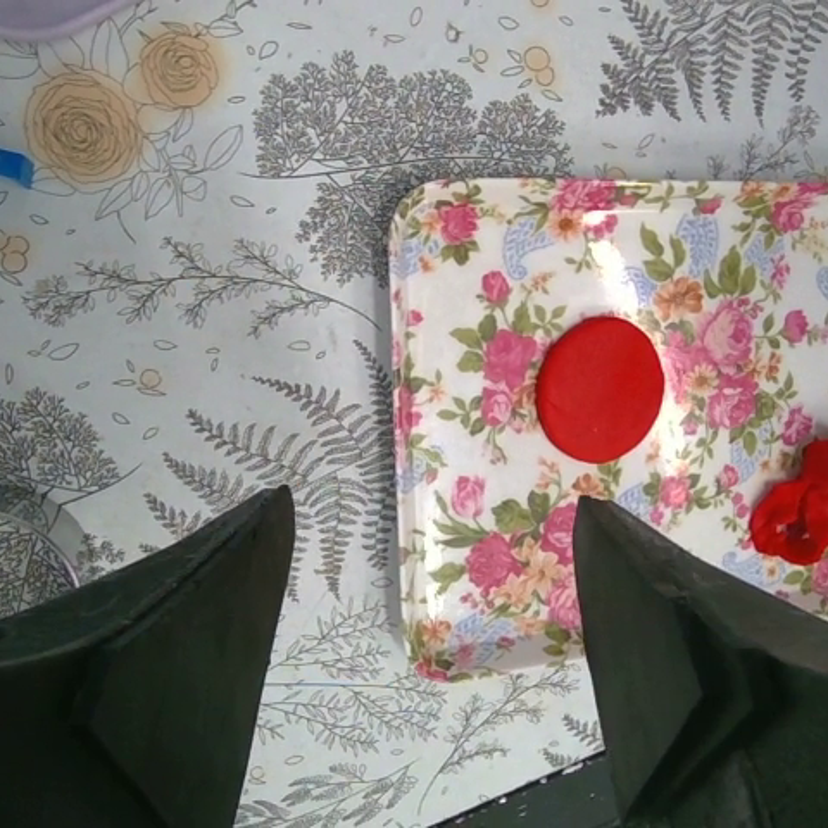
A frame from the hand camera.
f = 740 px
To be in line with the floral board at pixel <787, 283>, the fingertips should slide 168 millimeters to the right.
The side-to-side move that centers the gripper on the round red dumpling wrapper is 73 millimeters to the right.
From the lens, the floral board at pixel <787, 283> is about 352 millimeters away.
